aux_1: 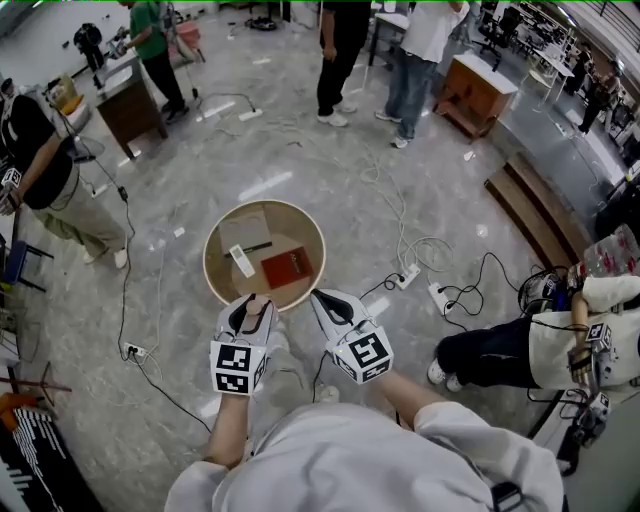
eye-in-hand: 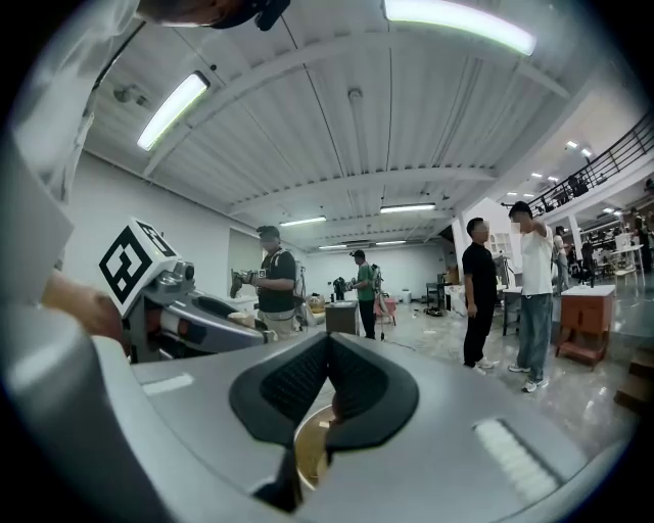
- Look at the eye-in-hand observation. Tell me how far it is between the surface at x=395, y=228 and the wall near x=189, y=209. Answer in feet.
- 17.9 ft
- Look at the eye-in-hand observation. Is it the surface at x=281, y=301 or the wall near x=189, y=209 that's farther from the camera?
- the wall near x=189, y=209
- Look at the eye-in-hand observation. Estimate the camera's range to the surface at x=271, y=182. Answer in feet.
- 8.0 ft
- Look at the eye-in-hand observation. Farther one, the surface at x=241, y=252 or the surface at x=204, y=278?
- the surface at x=241, y=252
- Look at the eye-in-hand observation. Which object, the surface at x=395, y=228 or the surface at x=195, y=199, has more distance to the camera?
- the surface at x=395, y=228
